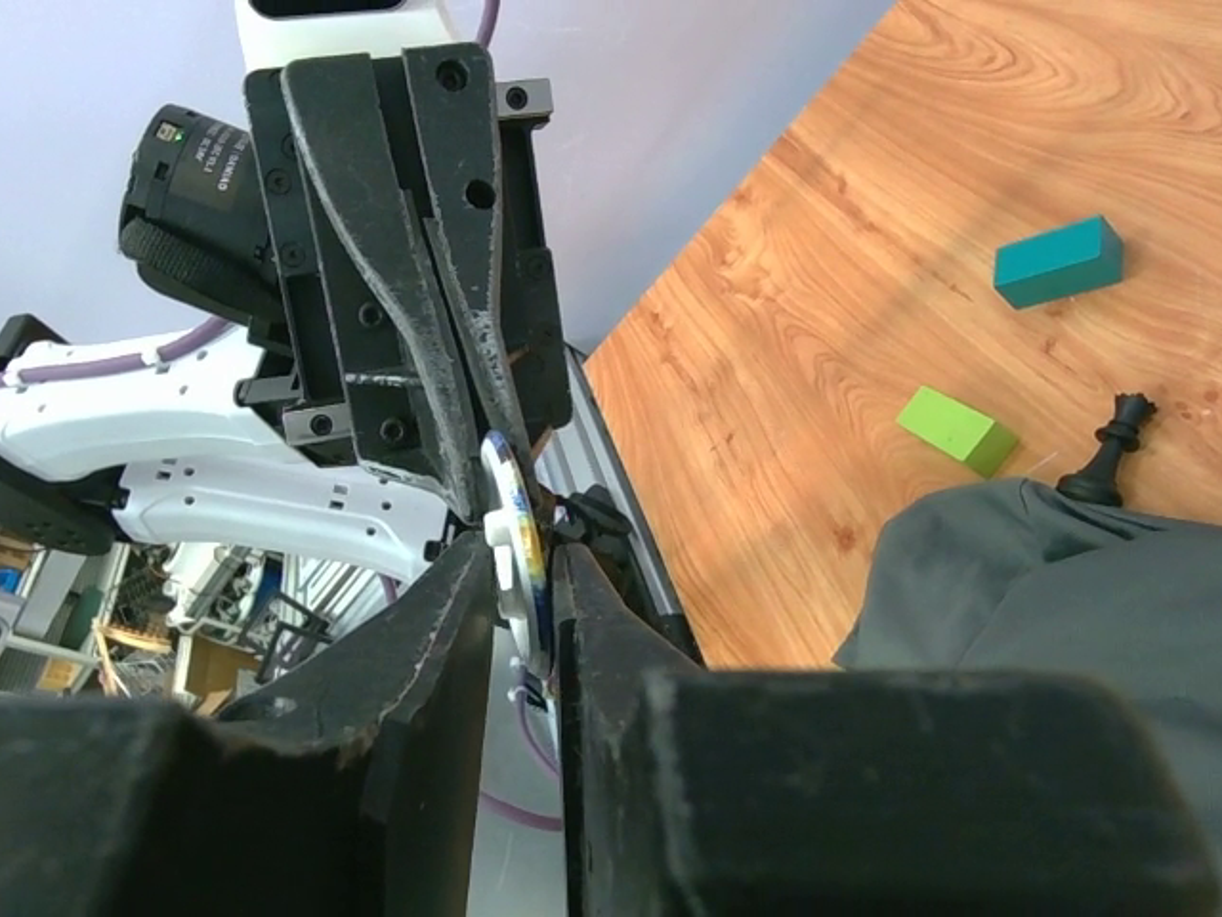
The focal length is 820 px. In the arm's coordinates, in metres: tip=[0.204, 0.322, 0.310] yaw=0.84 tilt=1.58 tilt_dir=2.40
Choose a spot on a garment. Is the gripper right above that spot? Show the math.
Garment: at (1207, 616)
Where the gripper would land: (1145, 849)
Error right in the image: about 0.059 m
Error up in the image: about 0.057 m
Image right, in the arm's axes = (cos(yaw), sin(yaw)) = (cos(0.84), sin(0.84)) = (0.667, 0.745)
Image up, in the arm's axes = (-sin(yaw), cos(yaw)) = (-0.745, 0.667)
Move = error right * image right + error up * image up = 0.059 * (0.667, 0.745) + 0.057 * (-0.745, 0.667) = (-0.003, 0.082) m
Goal = tip + move = (0.204, 0.322) + (-0.003, 0.082) = (0.201, 0.404) m
Distance to move = sqrt((-0.003)^2 + 0.082^2) = 0.082 m
Lined up (within 0.02 m)? 0.082 >= 0.02, so no
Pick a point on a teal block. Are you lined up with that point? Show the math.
Teal block: at (1066, 262)
Where the gripper would land: (1145, 849)
Error right in the image: about 0.081 m, after correcting for the viewing angle (in raw pixels, the point is left of the landing spot)
Error up in the image: about 0.242 m
Image right, in the arm's axes = (cos(yaw), sin(yaw)) = (cos(0.84), sin(0.84)) = (0.667, 0.745)
Image up, in the arm's axes = (-sin(yaw), cos(yaw)) = (-0.745, 0.667)
Move = error right * image right + error up * image up = 0.081 * (0.667, 0.745) + 0.242 * (-0.745, 0.667) = (-0.126, 0.222) m
Goal = tip + move = (0.204, 0.322) + (-0.126, 0.222) = (0.078, 0.544) m
Distance to move = sqrt((-0.126)^2 + 0.222^2) = 0.255 m
Lined up (within 0.02 m)? 0.255 >= 0.02, so no
